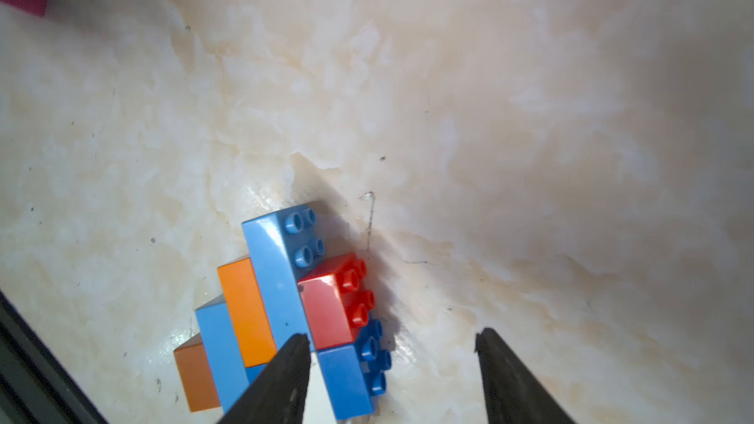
| L/R of the small dark blue plastic brick @ (354, 364) w.r.t. gripper | left |
